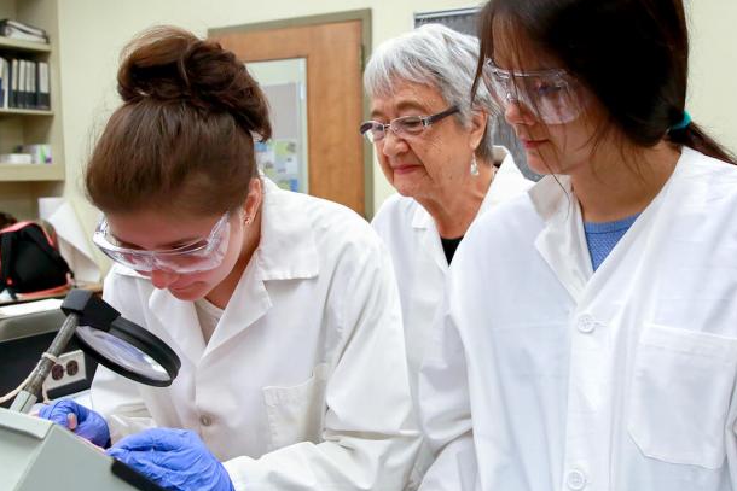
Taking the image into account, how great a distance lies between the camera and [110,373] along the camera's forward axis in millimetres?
1413

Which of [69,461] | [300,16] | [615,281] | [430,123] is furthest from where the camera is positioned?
[300,16]

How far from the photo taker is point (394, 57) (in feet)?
6.13

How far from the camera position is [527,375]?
101 cm

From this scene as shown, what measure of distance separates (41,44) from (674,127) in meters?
4.90

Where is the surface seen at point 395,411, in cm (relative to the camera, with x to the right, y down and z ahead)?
(5, 28, 116)

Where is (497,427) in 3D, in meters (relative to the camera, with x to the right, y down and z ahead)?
(0.19, 0.27, 1.01)

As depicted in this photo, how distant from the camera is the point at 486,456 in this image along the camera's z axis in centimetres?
100

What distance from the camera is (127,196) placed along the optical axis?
1076mm

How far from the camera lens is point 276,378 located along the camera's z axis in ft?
4.02

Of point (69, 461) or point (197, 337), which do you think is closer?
point (69, 461)

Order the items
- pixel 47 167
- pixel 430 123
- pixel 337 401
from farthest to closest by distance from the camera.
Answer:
pixel 47 167
pixel 430 123
pixel 337 401

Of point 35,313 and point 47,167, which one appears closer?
point 35,313

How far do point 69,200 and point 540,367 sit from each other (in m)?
4.70

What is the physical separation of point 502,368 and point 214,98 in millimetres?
625

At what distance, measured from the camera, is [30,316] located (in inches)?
77.6

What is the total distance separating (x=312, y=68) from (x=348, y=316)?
2.90 meters

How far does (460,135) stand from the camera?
1.90 meters

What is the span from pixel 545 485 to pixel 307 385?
45 centimetres

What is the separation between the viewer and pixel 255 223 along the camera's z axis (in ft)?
4.30

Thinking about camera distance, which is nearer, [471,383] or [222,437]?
[471,383]

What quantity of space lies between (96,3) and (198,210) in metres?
4.24

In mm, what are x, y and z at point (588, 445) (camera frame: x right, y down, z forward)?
(297, 270, 914)
